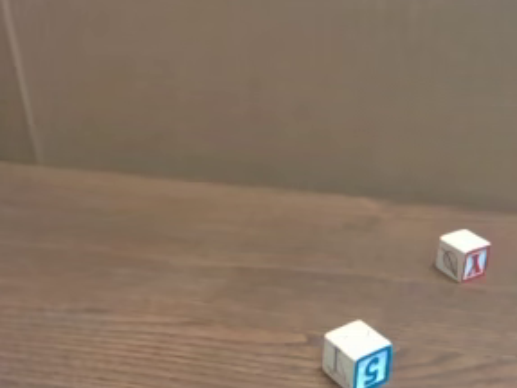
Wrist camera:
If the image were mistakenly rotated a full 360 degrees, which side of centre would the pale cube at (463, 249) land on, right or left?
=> Right
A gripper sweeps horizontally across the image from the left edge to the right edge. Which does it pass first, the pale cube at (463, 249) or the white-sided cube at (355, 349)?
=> The white-sided cube
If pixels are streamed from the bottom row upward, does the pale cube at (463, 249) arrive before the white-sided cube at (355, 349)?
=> No
